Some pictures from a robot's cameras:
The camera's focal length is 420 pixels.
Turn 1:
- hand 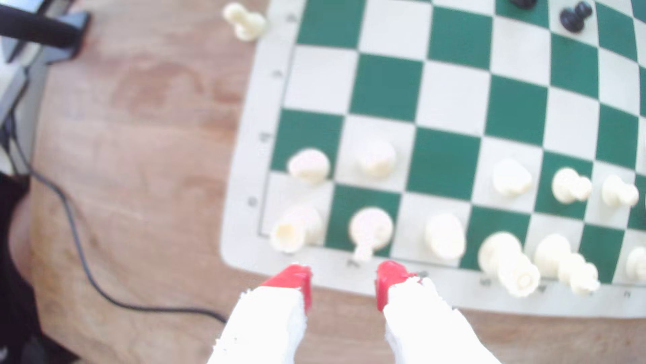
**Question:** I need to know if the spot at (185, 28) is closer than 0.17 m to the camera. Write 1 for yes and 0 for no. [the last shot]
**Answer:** 0

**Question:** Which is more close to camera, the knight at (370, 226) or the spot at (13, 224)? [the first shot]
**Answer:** the knight at (370, 226)

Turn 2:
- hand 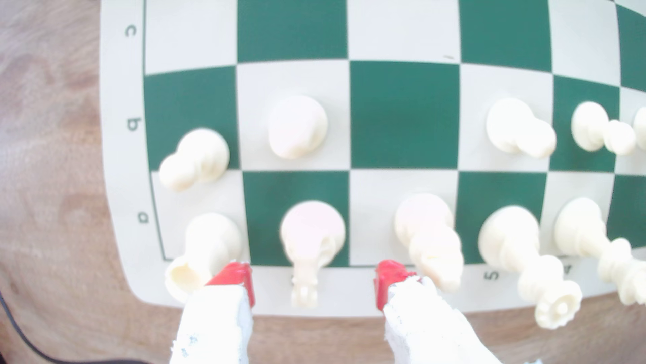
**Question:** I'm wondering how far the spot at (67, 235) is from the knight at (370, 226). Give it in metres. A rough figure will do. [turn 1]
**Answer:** ~0.23 m

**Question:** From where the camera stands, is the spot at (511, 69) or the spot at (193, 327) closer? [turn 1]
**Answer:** the spot at (511, 69)

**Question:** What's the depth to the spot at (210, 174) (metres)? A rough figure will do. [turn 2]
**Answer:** ~0.13 m

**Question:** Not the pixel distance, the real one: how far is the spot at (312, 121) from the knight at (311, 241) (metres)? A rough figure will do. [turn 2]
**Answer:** ~0.04 m

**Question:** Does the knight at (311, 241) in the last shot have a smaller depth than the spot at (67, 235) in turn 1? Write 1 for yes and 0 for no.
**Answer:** 1

